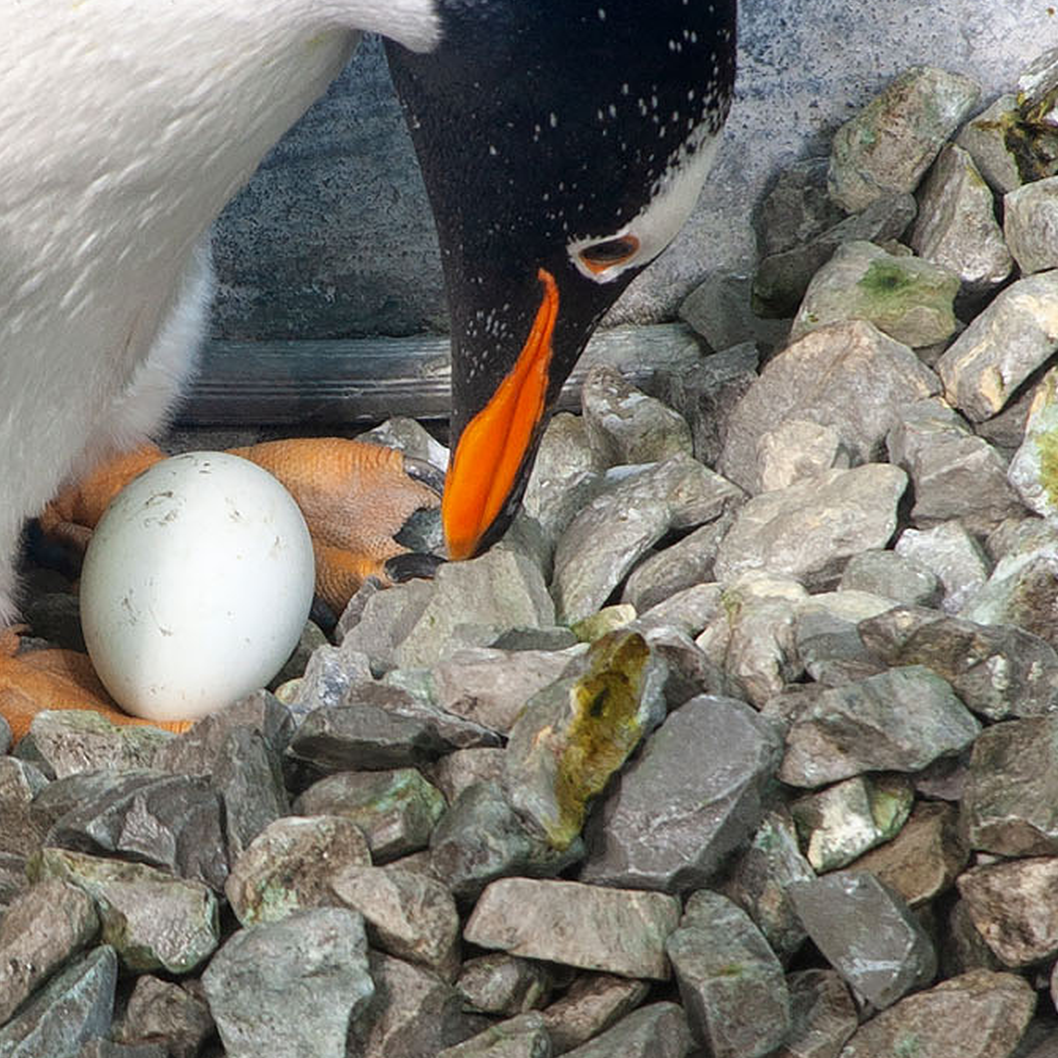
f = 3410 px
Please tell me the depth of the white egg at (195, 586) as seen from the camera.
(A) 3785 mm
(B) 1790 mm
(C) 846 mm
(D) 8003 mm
C
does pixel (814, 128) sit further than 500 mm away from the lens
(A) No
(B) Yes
B
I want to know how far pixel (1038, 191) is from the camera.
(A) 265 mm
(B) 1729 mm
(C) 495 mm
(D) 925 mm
D
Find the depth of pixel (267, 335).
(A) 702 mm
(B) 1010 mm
B
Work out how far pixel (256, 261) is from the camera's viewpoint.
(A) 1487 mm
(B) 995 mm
B
